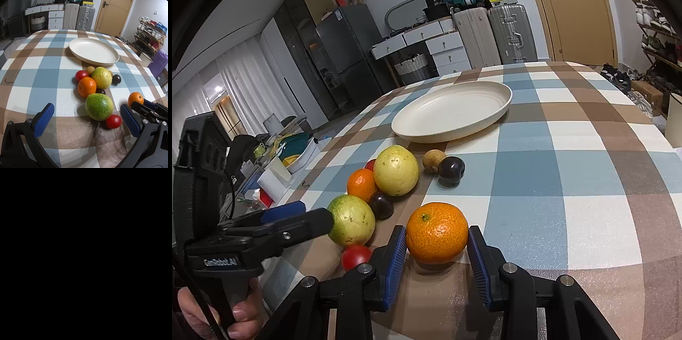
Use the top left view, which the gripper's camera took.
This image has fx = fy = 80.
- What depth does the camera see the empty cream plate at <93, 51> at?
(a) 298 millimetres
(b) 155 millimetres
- (a) 298 millimetres
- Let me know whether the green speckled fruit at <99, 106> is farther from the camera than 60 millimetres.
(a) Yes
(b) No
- (a) Yes
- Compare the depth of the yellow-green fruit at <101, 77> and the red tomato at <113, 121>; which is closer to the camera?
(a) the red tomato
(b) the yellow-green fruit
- (a) the red tomato
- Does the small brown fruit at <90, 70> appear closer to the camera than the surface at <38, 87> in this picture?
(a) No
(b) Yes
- (a) No
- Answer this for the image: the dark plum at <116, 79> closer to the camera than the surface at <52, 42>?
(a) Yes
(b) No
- (a) Yes
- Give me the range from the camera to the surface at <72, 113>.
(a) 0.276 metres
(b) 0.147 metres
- (b) 0.147 metres
